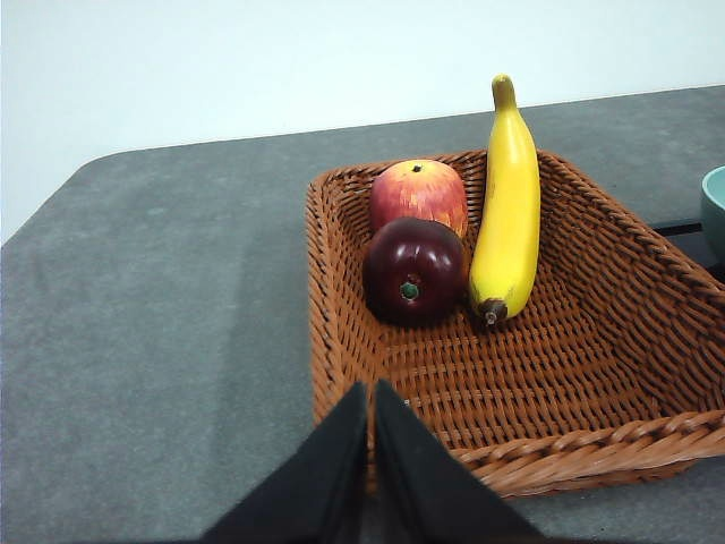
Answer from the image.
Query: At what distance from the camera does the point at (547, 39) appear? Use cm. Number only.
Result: 67.0
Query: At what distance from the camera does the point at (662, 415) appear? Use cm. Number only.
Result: 24.9
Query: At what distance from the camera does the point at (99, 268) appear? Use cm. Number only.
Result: 42.2
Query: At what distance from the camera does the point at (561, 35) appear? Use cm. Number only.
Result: 67.0
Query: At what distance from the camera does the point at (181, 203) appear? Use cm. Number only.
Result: 52.3
